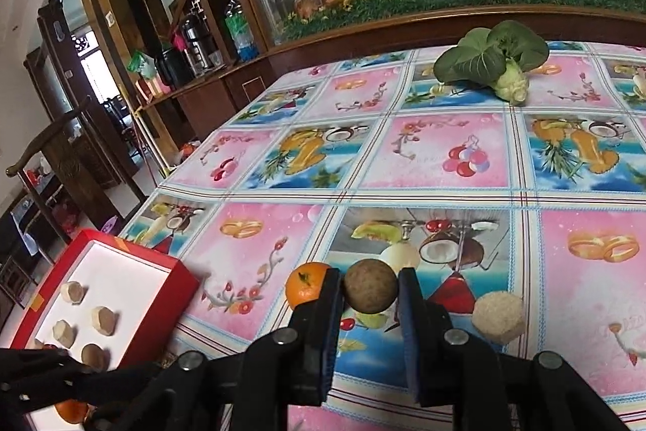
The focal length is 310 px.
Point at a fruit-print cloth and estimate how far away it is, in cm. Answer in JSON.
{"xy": [608, 201], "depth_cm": 17.5}
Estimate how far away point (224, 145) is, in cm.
41.6
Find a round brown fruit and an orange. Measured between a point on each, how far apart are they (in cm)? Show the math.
Round brown fruit: pixel (369, 281), depth ≈ 11.2 cm
Orange: pixel (305, 283), depth ≈ 16.3 cm
Offset in the image plane ≈ 3.8 cm
Depth offset = 16.3 − 11.2 = 5.1 cm
Total distance = √(offset in the image plane² + depth offset²) = √(3.8² + 5.1²) = 6.4 cm
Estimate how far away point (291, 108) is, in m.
0.461
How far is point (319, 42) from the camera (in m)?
1.192
